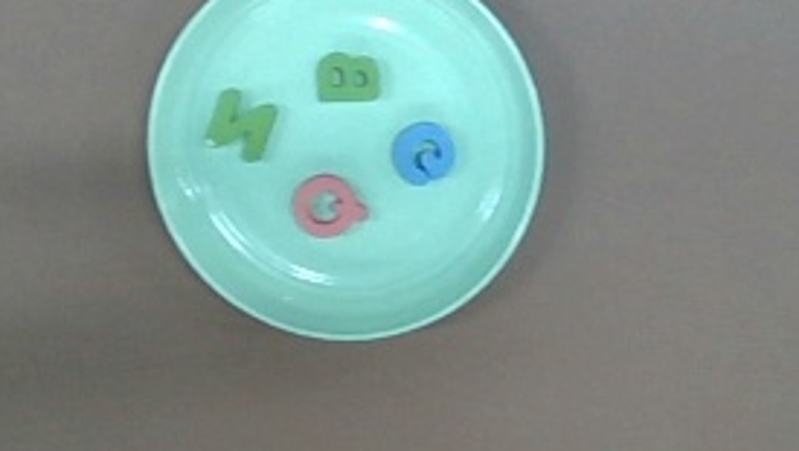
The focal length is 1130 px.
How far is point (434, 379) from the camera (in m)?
0.61
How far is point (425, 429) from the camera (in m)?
0.61
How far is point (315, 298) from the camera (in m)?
0.59
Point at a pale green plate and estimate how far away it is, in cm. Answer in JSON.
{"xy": [204, 257], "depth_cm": 57.7}
